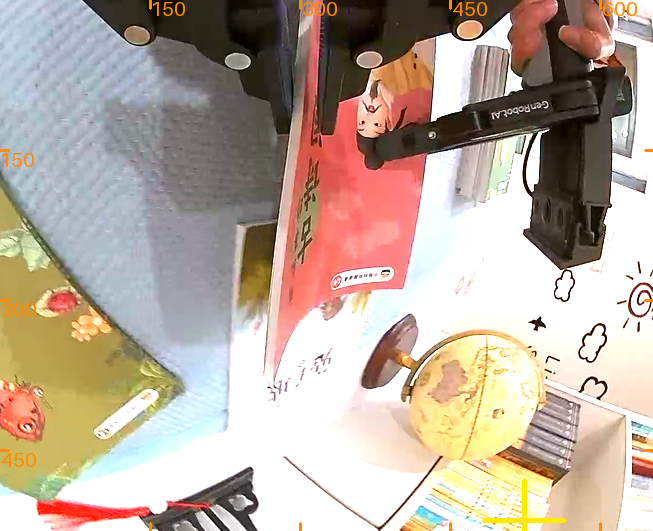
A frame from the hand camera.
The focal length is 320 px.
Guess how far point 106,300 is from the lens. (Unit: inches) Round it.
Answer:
5 inches or so.
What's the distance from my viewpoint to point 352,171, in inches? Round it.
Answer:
Roughly 8 inches from the viewpoint.
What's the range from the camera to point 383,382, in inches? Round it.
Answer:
Looks like 20 inches.
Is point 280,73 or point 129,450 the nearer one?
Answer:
The nearer one is point 280,73.
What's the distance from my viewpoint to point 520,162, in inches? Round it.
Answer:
It's 59 inches away.
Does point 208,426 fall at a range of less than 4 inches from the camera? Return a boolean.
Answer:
False
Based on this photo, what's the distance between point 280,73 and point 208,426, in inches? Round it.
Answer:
They're about 11 inches apart.
